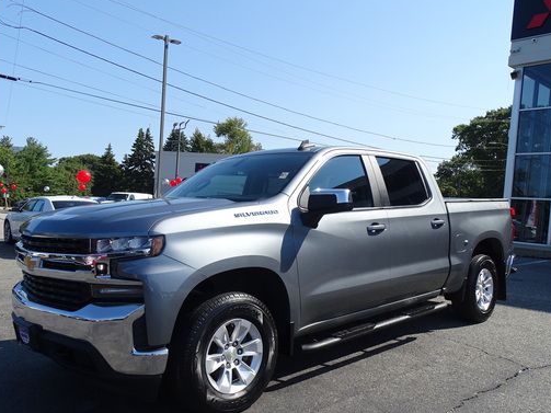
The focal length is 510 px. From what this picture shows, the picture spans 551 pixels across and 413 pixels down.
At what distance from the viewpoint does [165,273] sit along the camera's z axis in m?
3.10

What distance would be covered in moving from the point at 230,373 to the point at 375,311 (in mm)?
1668

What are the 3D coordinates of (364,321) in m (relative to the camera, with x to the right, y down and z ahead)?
(0.83, 1.07, 4.71)

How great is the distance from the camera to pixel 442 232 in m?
5.38

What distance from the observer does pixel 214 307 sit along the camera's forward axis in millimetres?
3316

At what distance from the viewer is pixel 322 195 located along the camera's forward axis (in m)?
3.74

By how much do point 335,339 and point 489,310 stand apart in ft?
10.7

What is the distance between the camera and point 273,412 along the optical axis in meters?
3.58

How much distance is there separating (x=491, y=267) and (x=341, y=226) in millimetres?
3117

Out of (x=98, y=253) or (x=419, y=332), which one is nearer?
(x=98, y=253)

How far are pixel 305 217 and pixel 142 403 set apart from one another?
1.85 metres

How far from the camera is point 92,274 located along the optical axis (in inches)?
122

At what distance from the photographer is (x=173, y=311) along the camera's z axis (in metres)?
3.12

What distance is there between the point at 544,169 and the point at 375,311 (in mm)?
16060

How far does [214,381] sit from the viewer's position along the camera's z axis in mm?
3385

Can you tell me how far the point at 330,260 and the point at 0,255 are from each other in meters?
11.2

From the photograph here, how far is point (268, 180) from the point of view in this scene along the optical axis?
170 inches

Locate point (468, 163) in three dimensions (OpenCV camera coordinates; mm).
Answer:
(22539, -4974, 59686)

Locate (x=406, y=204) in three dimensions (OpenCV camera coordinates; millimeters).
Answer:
(1316, -20, 5092)

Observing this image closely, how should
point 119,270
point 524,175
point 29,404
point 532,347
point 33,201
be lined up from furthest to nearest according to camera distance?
1. point 524,175
2. point 33,201
3. point 532,347
4. point 29,404
5. point 119,270

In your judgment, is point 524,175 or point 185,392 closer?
point 185,392

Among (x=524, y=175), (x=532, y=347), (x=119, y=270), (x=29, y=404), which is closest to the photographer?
(x=119, y=270)

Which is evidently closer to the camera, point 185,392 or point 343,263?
point 185,392
